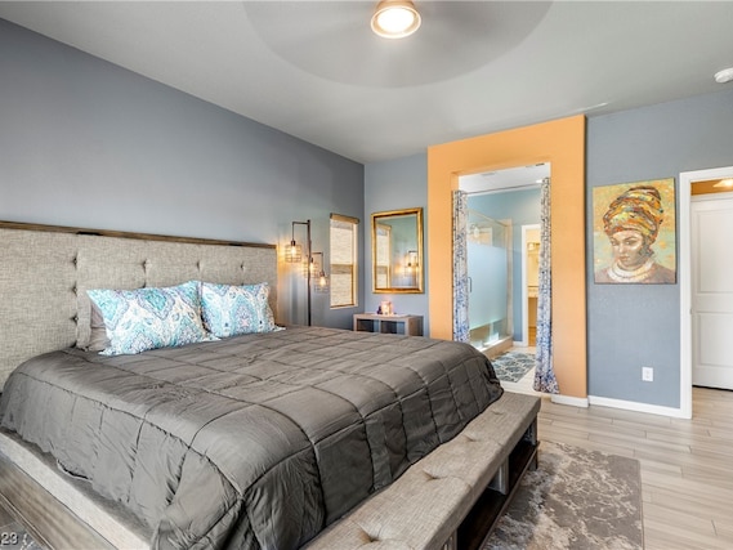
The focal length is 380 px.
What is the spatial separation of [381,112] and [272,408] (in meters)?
2.98

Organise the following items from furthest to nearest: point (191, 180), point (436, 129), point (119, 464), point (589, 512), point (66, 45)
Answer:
point (436, 129) → point (191, 180) → point (66, 45) → point (589, 512) → point (119, 464)

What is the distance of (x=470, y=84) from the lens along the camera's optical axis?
300 centimetres

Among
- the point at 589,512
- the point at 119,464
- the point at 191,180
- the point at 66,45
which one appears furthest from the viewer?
the point at 191,180

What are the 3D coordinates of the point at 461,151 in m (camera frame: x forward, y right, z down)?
(4.28, 1.06, -1.39)

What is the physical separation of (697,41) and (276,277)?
3.64 metres

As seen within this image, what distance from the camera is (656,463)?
252 centimetres

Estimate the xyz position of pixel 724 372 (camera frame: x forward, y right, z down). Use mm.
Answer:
(4089, 3787, 1036)

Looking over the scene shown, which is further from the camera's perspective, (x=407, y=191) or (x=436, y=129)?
(x=407, y=191)

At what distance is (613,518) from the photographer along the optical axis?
6.39ft

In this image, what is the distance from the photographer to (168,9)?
6.96 ft

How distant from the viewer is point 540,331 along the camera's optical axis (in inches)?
149

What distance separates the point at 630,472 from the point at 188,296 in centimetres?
309

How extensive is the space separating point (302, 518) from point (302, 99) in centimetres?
308

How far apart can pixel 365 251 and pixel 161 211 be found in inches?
107

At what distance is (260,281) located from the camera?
142 inches

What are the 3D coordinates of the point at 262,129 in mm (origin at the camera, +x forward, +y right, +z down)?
(3738, -1033, -1437)

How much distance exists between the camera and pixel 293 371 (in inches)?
70.5

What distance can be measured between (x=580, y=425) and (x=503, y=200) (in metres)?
4.34

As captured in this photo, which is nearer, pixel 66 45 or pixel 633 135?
pixel 66 45

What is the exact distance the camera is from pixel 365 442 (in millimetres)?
1410

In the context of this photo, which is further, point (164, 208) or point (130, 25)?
point (164, 208)

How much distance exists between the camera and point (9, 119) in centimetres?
219
